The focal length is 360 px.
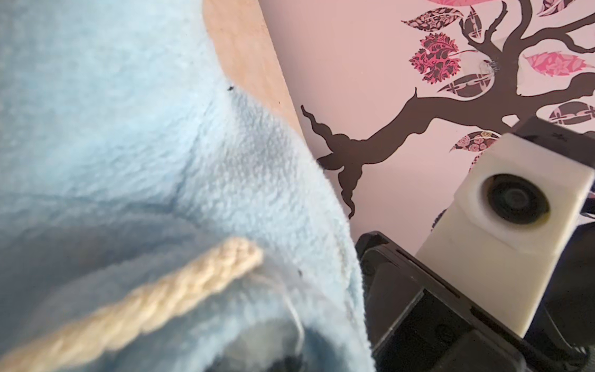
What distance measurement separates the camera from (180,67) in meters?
0.066

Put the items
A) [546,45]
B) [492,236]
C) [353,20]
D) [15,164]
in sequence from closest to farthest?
[15,164], [492,236], [546,45], [353,20]

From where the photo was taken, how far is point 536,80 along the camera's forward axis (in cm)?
65.2

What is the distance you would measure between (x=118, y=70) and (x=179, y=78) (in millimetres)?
14

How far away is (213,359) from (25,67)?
58mm

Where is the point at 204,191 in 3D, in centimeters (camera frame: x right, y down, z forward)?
(-2.0, 0.1, 7.4)

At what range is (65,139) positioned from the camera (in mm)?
55

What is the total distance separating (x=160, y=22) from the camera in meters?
0.056

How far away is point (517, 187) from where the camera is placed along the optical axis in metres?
0.152

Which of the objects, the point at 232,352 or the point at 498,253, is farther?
the point at 498,253

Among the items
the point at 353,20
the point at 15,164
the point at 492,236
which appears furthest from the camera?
the point at 353,20

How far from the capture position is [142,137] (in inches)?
2.54

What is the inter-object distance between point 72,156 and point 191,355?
0.040 m

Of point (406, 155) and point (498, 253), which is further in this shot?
point (406, 155)

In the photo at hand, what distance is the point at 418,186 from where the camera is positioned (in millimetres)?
754

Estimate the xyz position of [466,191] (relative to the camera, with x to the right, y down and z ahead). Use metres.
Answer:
(0.069, 0.001, 0.166)

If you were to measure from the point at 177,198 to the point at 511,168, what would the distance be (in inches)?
5.12

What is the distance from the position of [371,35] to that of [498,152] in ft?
2.097

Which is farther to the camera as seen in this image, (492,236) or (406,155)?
(406,155)

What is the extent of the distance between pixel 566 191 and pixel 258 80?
54.0cm

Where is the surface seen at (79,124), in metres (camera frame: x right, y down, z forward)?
(-0.038, -0.010, 0.055)

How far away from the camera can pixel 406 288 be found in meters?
0.174

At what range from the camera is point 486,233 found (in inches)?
6.83
